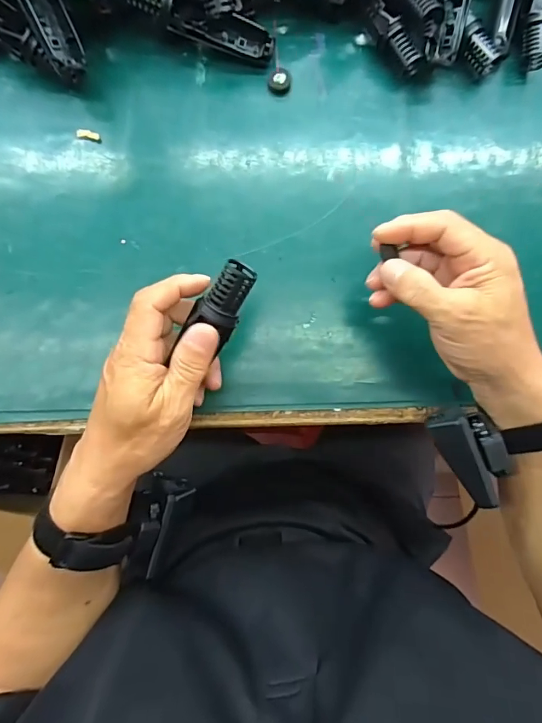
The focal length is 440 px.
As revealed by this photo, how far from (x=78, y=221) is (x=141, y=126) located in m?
0.099

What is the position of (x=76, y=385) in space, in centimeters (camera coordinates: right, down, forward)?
(-15.4, 1.8, 36.2)

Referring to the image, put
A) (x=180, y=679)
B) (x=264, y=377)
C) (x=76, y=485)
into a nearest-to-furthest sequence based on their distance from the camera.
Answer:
(x=180, y=679), (x=76, y=485), (x=264, y=377)

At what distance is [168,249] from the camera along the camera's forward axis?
367 mm

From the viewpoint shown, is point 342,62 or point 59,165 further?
point 342,62

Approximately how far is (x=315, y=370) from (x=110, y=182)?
234mm

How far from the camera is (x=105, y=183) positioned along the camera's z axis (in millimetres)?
368

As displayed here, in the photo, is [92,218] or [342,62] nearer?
[92,218]

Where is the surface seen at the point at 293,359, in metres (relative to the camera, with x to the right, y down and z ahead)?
(0.019, -0.002, 0.362)

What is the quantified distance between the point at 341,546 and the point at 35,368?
295 millimetres

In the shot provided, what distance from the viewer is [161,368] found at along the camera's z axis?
290 mm

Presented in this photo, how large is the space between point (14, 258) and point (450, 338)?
0.345 meters

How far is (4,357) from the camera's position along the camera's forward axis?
366 mm

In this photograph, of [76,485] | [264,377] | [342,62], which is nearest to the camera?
[76,485]

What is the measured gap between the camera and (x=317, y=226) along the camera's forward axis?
370mm

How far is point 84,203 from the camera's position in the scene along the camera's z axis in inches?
14.58

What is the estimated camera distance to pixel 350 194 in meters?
0.369

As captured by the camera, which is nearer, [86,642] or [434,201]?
[86,642]

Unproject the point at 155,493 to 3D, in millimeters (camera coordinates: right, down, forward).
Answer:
(-87, 100, 347)

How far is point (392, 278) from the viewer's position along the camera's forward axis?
0.918ft

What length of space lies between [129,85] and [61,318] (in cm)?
21.1

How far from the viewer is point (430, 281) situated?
10.61 inches

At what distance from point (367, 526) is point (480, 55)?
436 mm
